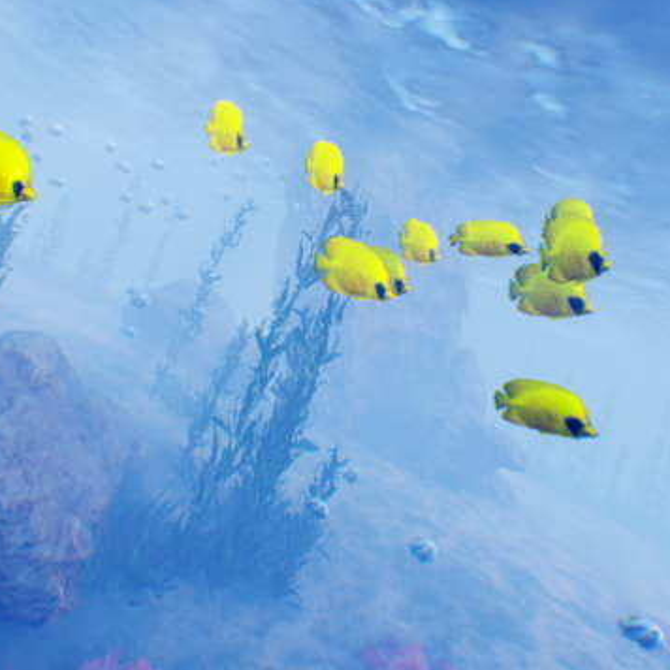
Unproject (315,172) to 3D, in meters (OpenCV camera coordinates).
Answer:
(-0.19, -1.61, 5.65)

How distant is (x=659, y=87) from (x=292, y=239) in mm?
22381

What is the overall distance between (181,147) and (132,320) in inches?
869

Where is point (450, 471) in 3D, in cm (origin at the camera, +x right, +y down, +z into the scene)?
(482, 543, 2690)

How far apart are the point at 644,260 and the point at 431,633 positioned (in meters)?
21.5

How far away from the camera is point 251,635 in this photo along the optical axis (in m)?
12.6

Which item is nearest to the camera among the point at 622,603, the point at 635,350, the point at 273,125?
the point at 622,603

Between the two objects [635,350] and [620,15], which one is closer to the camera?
[620,15]

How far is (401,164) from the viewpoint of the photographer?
92.0ft

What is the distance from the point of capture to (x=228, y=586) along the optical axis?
44.8 feet

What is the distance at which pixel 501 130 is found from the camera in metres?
19.7

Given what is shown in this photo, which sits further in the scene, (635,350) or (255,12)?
(635,350)

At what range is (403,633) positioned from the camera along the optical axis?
546 inches

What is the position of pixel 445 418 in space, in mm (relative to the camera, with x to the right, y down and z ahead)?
(4732, 3342, 27310)

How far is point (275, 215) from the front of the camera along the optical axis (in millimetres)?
66410

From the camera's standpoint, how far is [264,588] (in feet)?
45.9

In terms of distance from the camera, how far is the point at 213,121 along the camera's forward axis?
18.7 ft

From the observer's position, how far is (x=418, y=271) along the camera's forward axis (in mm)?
29616

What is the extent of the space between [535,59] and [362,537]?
13.2m

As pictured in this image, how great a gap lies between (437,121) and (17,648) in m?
18.7

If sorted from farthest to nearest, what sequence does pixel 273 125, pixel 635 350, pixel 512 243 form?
pixel 635 350, pixel 273 125, pixel 512 243

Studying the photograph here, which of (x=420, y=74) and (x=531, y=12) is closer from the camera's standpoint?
(x=531, y=12)

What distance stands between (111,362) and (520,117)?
55.8 ft
